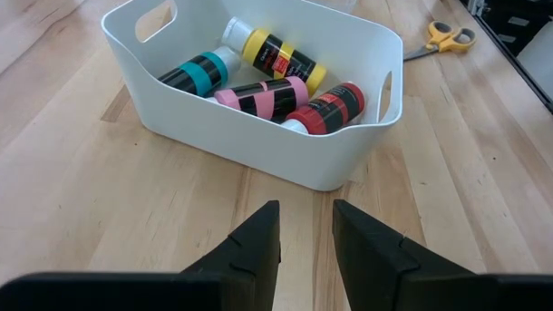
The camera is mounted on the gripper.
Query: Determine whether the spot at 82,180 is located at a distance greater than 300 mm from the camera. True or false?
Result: false
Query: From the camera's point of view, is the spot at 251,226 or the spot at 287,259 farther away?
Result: the spot at 287,259
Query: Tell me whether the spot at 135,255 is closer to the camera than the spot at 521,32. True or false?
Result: true
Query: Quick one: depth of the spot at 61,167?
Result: approximately 202 mm
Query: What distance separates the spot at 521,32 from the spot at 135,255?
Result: approximately 861 mm
